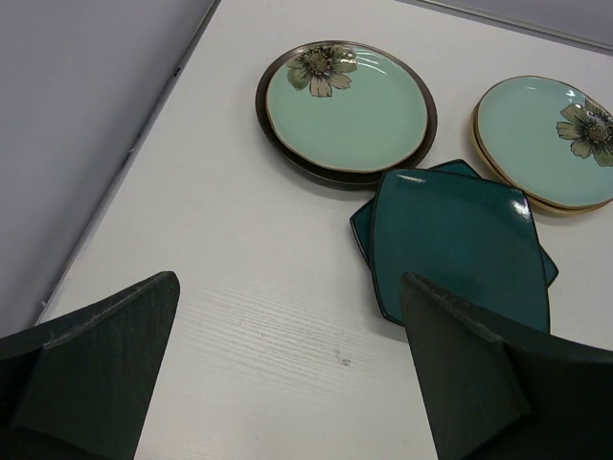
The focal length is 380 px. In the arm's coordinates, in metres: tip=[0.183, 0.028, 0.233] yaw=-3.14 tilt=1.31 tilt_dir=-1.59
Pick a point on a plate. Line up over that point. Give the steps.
Plate: at (458, 230)
Going straight down, the gripper lands at: (275, 353)
Error right in the image ≈ 0.193 m
Error up in the image ≈ 0.129 m
Image right, in the arm's axes = (cos(yaw), sin(yaw)) = (cos(-3.14), sin(-3.14)) = (-1.000, -0.002)
Image up, in the arm's axes = (-sin(yaw), cos(yaw)) = (0.002, -1.000)
Move = error right × image right + error up × image up = 0.193 × (-1.000, -0.002) + 0.129 × (0.002, -1.000) = (-0.193, -0.129) m
Target = tip + move = (0.183, 0.028) + (-0.193, -0.129) = (-0.010, -0.101) m
Length of the move = √((-0.193)² + (-0.129)²) = 0.232 m
Lined up before the move (within 0.02 m)? 0.232 ≥ 0.02, so no
